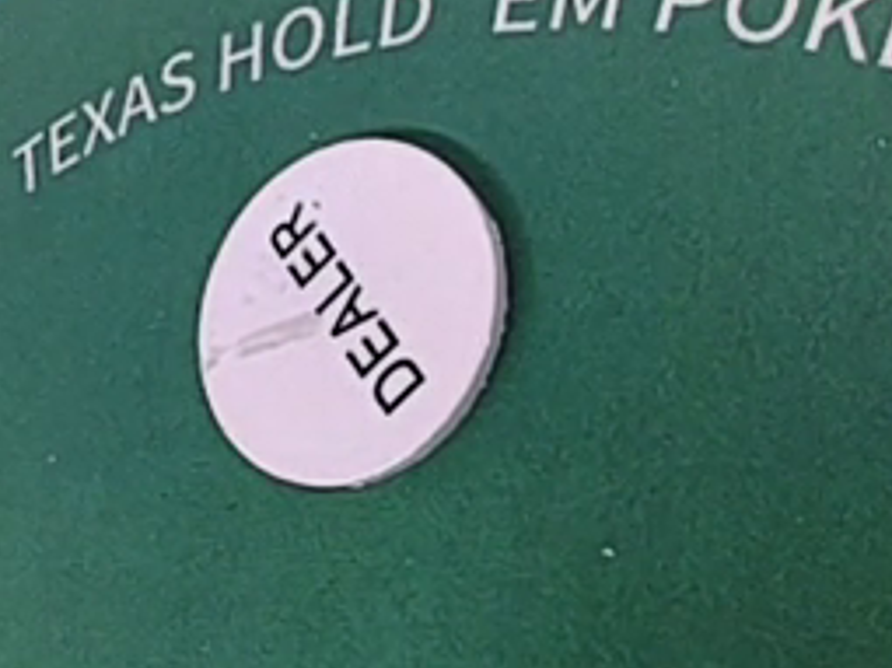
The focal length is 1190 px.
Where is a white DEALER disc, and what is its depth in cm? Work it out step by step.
Location: (355, 302)
Opposite edges: (353, 141), (353, 484)
Size in pixels = 484 - 141 = 343 px
True size ≈ 4.7 cm
Depth = focal length * true size / size in pixels = 1190 * 4.7 / 343 = 16.3 cm
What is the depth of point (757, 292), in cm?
13.3
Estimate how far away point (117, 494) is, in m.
0.173
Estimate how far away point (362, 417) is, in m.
0.152
